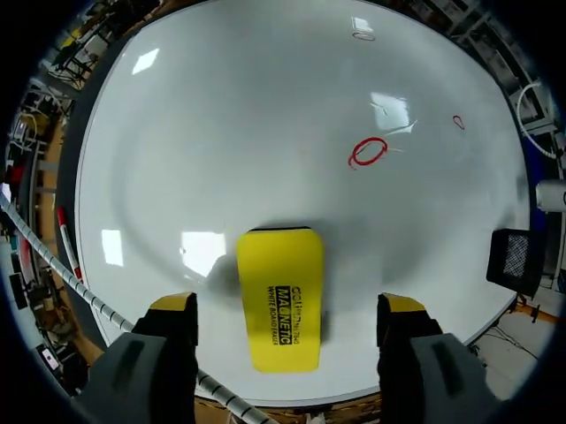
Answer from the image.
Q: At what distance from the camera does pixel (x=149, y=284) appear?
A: That's 12.6 cm.
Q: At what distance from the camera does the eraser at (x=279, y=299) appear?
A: That's 10.1 cm.
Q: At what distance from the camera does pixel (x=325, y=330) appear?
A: That's 12.9 cm.
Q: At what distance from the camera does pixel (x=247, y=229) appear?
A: That's 12.7 cm.
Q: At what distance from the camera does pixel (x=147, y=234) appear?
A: That's 12.6 cm.
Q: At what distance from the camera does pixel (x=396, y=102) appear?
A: That's 12.8 cm.
